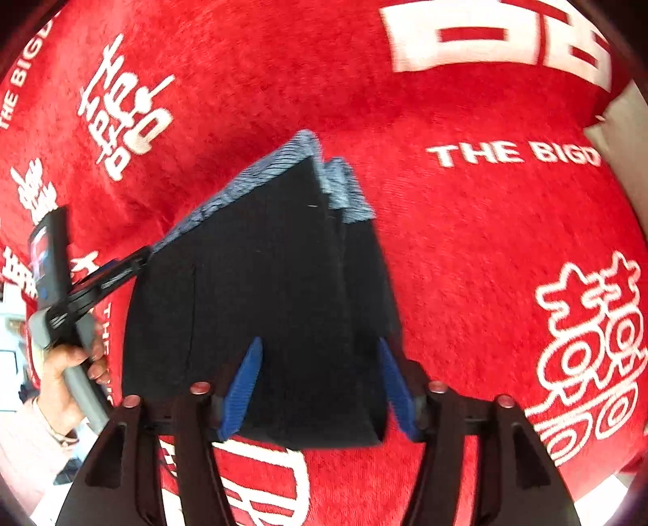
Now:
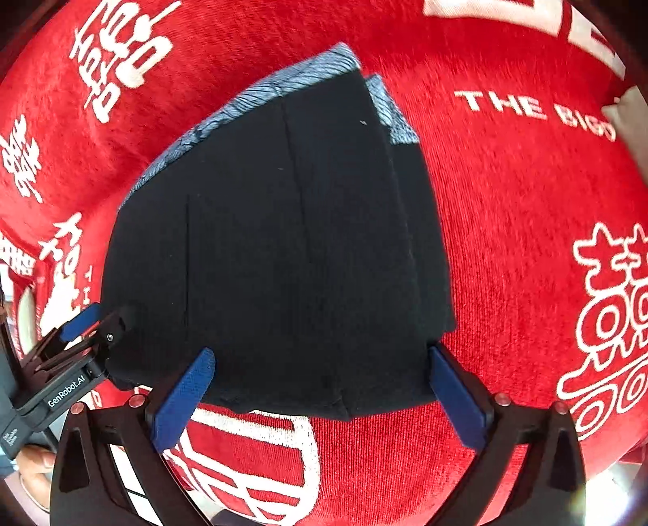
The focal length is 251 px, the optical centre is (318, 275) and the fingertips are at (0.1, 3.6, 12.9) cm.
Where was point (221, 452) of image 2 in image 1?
[229, 471]
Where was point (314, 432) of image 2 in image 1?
[302, 454]
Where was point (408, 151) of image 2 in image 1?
[361, 229]
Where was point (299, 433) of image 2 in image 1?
[291, 455]
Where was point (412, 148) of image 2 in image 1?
[367, 224]
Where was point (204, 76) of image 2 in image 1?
[203, 146]
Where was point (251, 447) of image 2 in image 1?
[254, 466]
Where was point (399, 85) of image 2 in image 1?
[377, 148]
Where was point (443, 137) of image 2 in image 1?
[413, 201]
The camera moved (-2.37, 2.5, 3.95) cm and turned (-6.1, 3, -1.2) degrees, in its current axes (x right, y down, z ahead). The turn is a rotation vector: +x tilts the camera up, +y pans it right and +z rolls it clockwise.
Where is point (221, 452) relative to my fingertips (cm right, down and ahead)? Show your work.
Same point in image 1: (229, 471)
Lens distortion: too large to triangulate
Depth ≈ 18.8 cm
Right of the camera ≈ -9.6 cm
Down from the camera ≈ 17.6 cm
From the fingertips = (right, down, depth) − fingertips = (-9.6, 17.6, 18.8) − (0.1, 3.6, 12.9) = (-9.7, 14.0, 5.9) cm
Between the fingers? no
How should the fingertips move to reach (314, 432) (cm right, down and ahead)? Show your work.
Same point in image 1: (302, 454)
Lens distortion: too large to triangulate
Depth ≈ 16.1 cm
Right of the camera ≈ -0.3 cm
Down from the camera ≈ 11.8 cm
From the fingertips = (right, down, depth) − fingertips = (-0.3, 11.8, 16.1) − (0.1, 3.6, 12.9) = (-0.4, 8.2, 3.2) cm
Between the fingers? no
